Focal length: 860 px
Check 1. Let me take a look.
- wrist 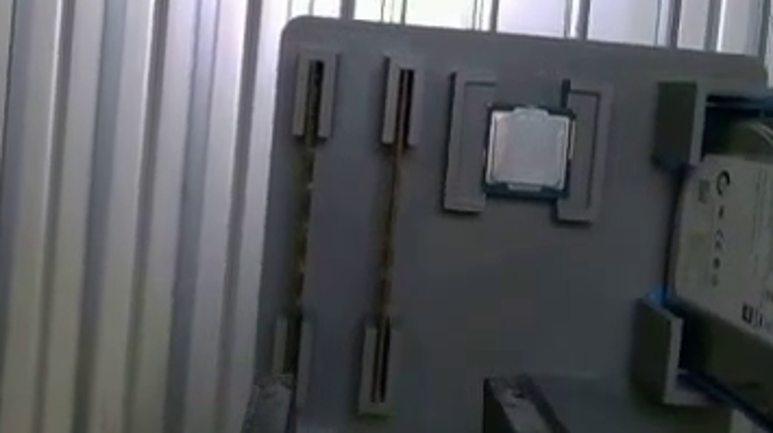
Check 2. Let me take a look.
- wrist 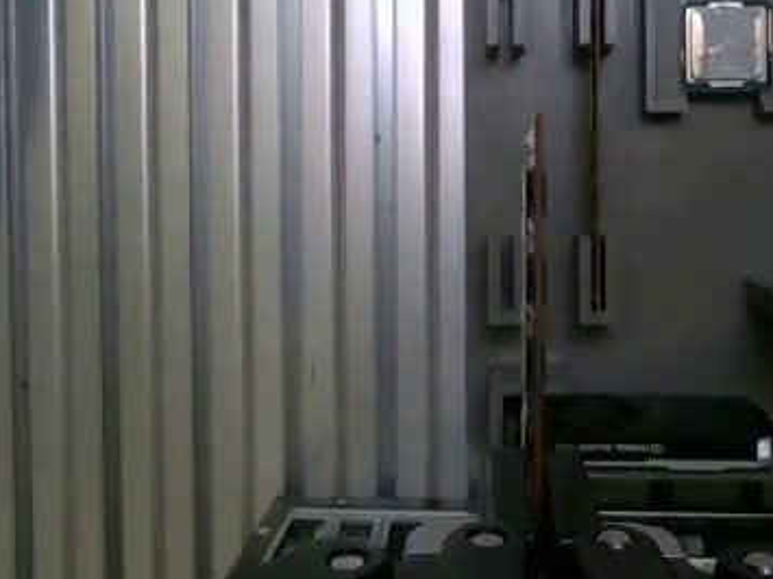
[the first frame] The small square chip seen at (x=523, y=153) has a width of 0.03 m.
